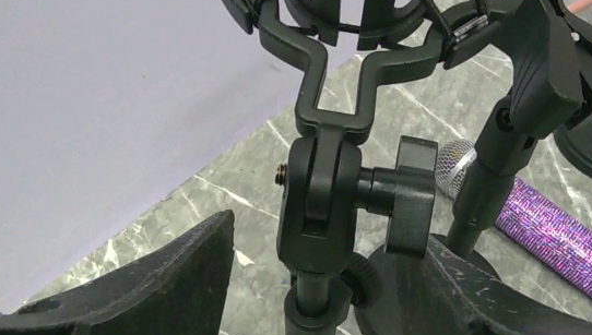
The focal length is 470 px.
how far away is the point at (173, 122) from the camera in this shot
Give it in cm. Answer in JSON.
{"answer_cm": 37.5}
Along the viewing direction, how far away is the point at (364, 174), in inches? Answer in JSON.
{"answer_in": 4.2}
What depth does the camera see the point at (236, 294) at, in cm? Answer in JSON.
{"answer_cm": 33.8}
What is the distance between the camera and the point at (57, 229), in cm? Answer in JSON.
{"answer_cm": 33.6}
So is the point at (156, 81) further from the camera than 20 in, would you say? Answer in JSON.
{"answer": false}
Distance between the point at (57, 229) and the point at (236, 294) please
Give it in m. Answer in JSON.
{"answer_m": 0.131}
